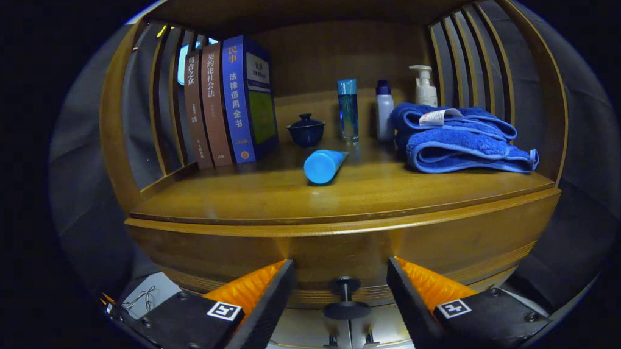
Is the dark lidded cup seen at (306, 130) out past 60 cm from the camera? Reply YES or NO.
NO
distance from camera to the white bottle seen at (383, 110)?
Approx. 32.9 cm
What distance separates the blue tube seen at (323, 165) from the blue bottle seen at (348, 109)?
Approx. 21.3 cm
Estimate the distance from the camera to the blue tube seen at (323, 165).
Approx. 18.4 cm
